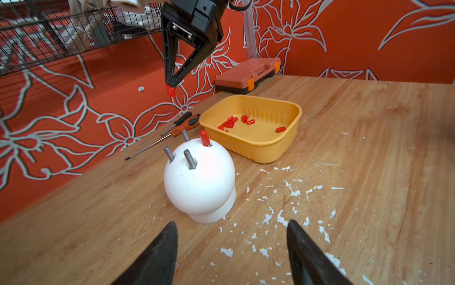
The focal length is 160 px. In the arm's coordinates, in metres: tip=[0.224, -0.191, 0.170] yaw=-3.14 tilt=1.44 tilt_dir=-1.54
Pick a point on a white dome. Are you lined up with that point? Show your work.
White dome: at (199, 182)
Going straight down, the gripper lands: below the image
Error right in the image ≈ -0.058 m
Error up in the image ≈ 0.099 m
Image right, in the arm's axes = (cos(yaw), sin(yaw)) = (cos(-3.14), sin(-3.14)) = (-1.000, -0.002)
Image up, in the arm's axes = (-sin(yaw), cos(yaw)) = (0.002, -1.000)
Move = error right × image right + error up × image up = -0.058 × (-1.000, -0.002) + 0.099 × (0.002, -1.000) = (0.058, -0.099) m
New position = tip + move = (0.224, -0.191) + (0.058, -0.099) = (0.282, -0.290) m
Length of the move = √(0.058² + (-0.099)²) = 0.115 m
Lined up (within 0.02 m)? 0.115 ≥ 0.02, so no
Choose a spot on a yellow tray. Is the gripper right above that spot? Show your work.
Yellow tray: at (258, 152)
Going straight down, the gripper lands: below the image
Error right in the image ≈ 0.031 m
Error up in the image ≈ 0.202 m
Image right, in the arm's axes = (cos(yaw), sin(yaw)) = (cos(-3.14), sin(-3.14)) = (-1.000, -0.002)
Image up, in the arm's axes = (-sin(yaw), cos(yaw)) = (0.002, -1.000)
Move = error right × image right + error up × image up = 0.031 × (-1.000, -0.002) + 0.202 × (0.002, -1.000) = (-0.031, -0.202) m
New position = tip + move = (0.224, -0.191) + (-0.031, -0.202) = (0.193, -0.393) m
Length of the move = √((-0.031)² + (-0.202)²) = 0.204 m
Lined up (within 0.02 m)? 0.204 ≥ 0.02, so no
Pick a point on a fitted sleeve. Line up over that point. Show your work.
Fitted sleeve: at (204, 138)
Going straight down, the gripper lands: below the image
Error right in the image ≈ -0.048 m
Error up in the image ≈ 0.151 m
Image right, in the arm's axes = (cos(yaw), sin(yaw)) = (cos(-3.14), sin(-3.14)) = (-1.000, -0.002)
Image up, in the arm's axes = (-sin(yaw), cos(yaw)) = (0.002, -1.000)
Move = error right × image right + error up × image up = -0.048 × (-1.000, -0.002) + 0.151 × (0.002, -1.000) = (0.048, -0.151) m
New position = tip + move = (0.224, -0.191) + (0.048, -0.151) = (0.272, -0.342) m
Length of the move = √(0.048² + (-0.151)²) = 0.158 m
Lined up before moving (within 0.02 m)? 0.158 ≥ 0.02, so no
